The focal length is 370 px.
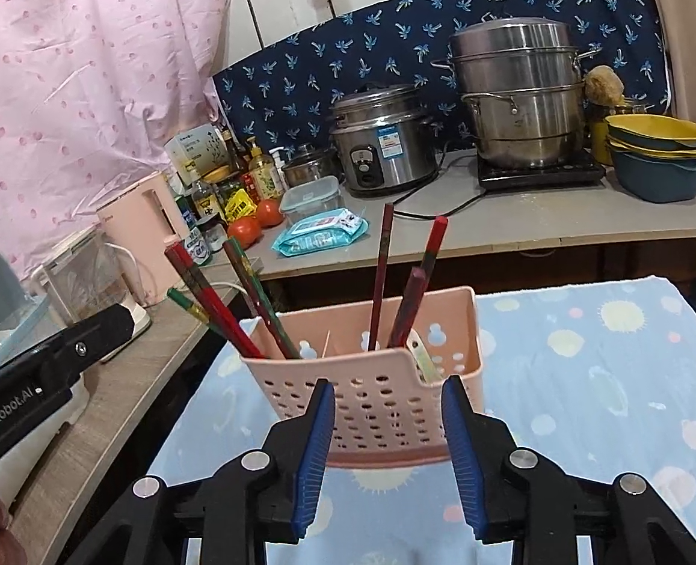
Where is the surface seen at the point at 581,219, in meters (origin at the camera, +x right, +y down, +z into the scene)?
(0.399, -0.114, 0.547)

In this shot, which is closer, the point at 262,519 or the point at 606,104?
the point at 262,519

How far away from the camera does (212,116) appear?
3.919 feet

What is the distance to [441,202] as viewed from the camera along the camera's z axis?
2.525ft

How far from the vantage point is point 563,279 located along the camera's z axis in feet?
2.174

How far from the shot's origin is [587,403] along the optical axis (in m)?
0.294

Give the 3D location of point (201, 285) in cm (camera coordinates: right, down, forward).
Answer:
(-10.6, 0.1, 25.6)

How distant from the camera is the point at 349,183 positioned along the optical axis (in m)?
0.937

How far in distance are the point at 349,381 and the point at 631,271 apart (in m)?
0.680

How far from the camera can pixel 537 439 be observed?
28.4 cm

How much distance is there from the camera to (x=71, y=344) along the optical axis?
0.389ft

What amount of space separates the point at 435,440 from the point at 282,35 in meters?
1.306

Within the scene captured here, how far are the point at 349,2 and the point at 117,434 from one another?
4.183 ft

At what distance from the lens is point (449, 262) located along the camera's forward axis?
0.683 meters

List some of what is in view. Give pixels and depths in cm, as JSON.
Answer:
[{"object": "blue spotted tablecloth", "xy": [597, 405], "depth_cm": 28.7}, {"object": "pink perforated utensil holder", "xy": [380, 405], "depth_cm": 27.4}]

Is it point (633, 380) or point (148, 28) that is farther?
point (148, 28)

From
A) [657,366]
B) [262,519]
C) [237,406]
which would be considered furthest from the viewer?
[237,406]

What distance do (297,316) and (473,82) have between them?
63.2 cm
